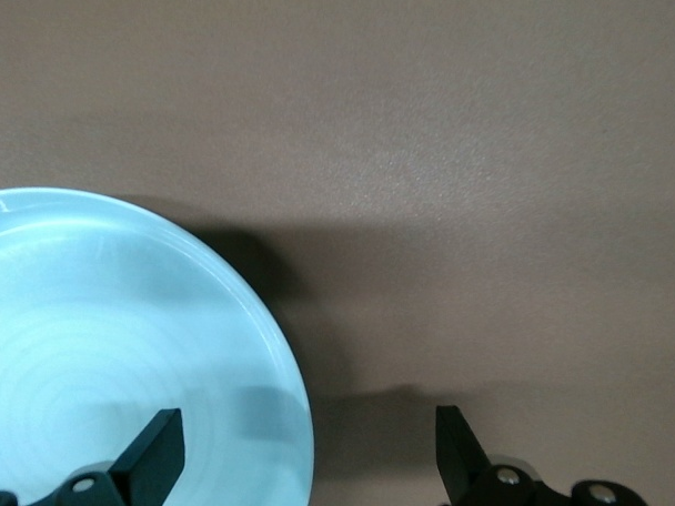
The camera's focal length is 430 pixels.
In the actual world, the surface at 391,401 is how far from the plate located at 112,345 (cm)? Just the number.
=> 11.1
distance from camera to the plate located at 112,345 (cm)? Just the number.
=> 16.5
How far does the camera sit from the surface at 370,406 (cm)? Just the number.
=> 16.9
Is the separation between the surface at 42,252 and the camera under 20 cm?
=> Yes
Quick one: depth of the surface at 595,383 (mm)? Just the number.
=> 167
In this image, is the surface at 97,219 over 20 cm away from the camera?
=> No
